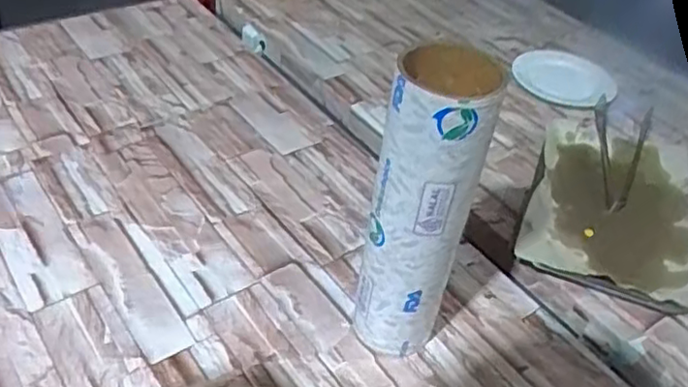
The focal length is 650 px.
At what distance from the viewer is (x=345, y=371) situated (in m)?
0.650

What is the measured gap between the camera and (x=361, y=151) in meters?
0.926

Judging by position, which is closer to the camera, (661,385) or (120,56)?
(661,385)

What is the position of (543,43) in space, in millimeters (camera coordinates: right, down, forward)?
(378, -286, 1239)

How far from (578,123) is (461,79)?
1.694ft

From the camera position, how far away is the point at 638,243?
818 mm

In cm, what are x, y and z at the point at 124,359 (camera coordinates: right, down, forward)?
(-21.6, 16.4, 64.3)

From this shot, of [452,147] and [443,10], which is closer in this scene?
[452,147]

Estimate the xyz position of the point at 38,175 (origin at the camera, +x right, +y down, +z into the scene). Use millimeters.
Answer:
(-382, -22, 816)

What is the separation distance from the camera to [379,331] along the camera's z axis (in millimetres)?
647

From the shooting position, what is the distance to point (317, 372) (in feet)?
2.123

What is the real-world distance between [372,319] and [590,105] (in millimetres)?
599

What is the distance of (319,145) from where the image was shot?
910mm

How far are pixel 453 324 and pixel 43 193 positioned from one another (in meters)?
0.515

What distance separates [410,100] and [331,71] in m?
0.633

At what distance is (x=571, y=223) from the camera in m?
0.837

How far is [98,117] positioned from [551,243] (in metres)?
0.632

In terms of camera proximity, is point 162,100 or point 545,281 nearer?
point 545,281

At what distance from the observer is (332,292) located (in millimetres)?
727

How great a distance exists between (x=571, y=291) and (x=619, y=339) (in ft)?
0.273

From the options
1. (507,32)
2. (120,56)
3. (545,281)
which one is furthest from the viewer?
(507,32)

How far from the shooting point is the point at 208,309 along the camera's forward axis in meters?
0.692

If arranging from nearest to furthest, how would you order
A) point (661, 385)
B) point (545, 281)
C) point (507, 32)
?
point (661, 385)
point (545, 281)
point (507, 32)
